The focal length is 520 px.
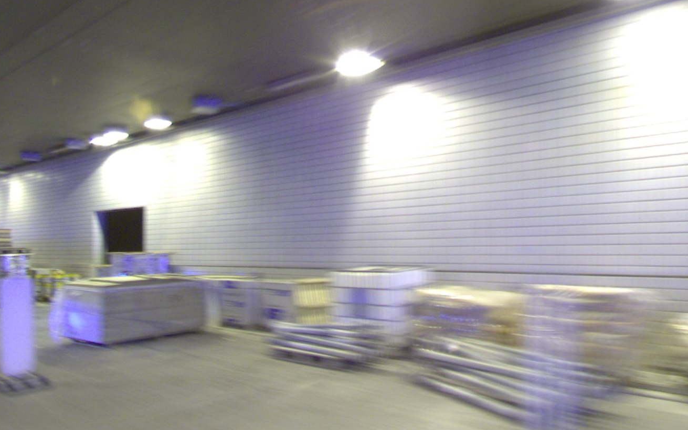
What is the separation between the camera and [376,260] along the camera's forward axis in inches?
343

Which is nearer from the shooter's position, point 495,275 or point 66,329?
point 495,275

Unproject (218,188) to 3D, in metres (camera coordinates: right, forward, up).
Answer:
(-2.74, 11.98, 0.55)

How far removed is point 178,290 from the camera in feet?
29.4

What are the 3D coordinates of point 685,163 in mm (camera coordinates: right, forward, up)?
(3836, 5581, 573)

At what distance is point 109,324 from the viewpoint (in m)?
8.09

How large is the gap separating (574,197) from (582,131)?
814mm

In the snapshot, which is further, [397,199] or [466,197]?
[397,199]

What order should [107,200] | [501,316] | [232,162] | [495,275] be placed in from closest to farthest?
1. [501,316]
2. [495,275]
3. [232,162]
4. [107,200]

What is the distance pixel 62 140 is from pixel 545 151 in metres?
13.4

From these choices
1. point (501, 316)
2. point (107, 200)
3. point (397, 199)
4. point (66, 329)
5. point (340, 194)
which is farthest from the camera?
point (107, 200)

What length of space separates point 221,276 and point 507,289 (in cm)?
674

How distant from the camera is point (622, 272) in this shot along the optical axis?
19.7ft

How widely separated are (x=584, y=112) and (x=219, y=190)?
8.04m

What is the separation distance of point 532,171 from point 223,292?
6.10 metres

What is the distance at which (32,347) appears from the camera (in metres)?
8.49

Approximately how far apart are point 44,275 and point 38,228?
9.21 ft

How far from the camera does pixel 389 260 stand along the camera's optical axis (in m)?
8.50

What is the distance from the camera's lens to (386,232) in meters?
8.60

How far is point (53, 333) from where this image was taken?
32.9ft

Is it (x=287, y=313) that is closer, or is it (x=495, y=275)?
(x=495, y=275)

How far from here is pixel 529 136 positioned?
22.7ft

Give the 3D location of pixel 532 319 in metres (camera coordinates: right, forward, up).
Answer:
(2.09, 5.59, -1.12)
